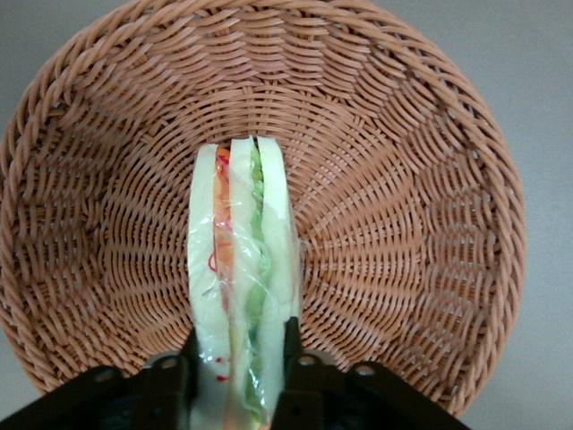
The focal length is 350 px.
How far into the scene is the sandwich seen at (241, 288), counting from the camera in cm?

13.7 centimeters

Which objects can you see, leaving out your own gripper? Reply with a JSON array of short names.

["wicker basket", "wrapped sandwich"]

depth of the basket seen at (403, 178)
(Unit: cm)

21.6 centimeters

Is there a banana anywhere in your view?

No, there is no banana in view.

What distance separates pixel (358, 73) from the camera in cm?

18.8 centimeters

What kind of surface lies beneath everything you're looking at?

It is a plain, smooth grey surface.

